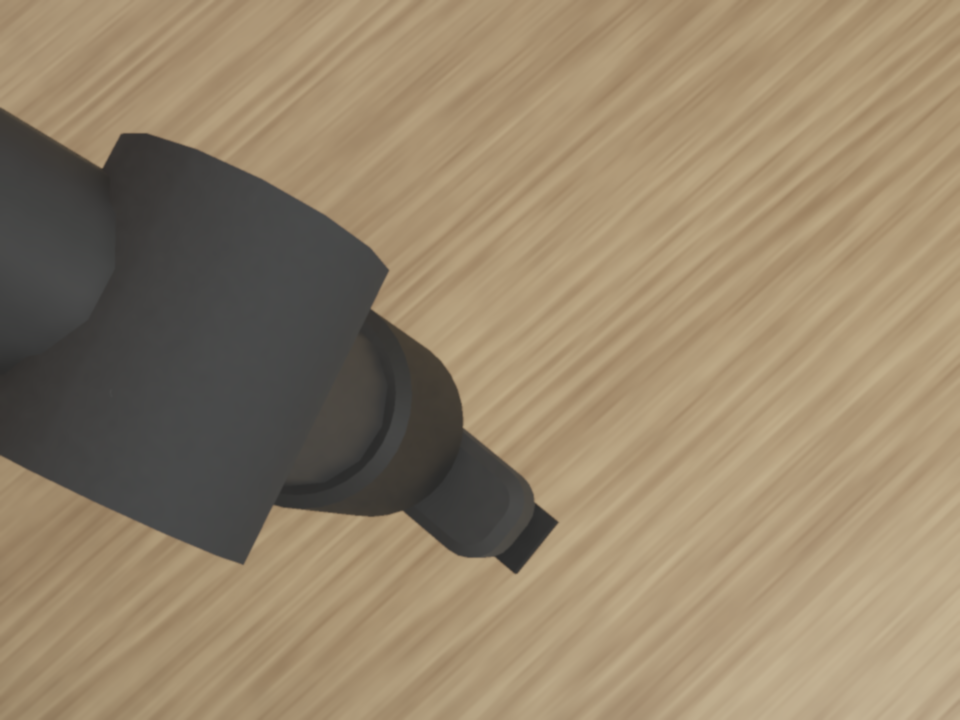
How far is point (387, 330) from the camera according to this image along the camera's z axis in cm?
31.8

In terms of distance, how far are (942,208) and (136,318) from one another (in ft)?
1.619

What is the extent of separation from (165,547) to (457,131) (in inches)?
8.91

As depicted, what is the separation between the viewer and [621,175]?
63.9 centimetres

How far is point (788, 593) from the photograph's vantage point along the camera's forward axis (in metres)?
0.607

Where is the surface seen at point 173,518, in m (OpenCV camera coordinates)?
(-0.049, 0.025, 0.223)

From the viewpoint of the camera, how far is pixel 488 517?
0.377 meters

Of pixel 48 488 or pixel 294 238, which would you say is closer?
pixel 294 238

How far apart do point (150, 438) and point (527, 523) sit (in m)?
0.192

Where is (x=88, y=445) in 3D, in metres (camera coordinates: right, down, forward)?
(-0.061, 0.013, 0.220)

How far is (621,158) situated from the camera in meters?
0.640

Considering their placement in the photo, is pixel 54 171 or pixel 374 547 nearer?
pixel 54 171

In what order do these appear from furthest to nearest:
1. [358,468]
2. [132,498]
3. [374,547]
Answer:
[374,547], [358,468], [132,498]

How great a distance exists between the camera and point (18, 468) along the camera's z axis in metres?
0.617

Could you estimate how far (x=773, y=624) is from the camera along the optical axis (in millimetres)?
605

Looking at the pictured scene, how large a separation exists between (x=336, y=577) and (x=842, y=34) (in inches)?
13.28

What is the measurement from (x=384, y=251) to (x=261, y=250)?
16.01 inches

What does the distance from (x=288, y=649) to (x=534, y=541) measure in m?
0.234

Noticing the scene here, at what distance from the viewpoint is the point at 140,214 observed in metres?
0.228

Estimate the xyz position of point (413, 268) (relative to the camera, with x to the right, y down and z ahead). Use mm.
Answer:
(-30, -41, 632)

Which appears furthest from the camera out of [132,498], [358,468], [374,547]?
[374,547]

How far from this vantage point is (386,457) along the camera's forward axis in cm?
31.4

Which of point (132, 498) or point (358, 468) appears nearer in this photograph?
point (132, 498)
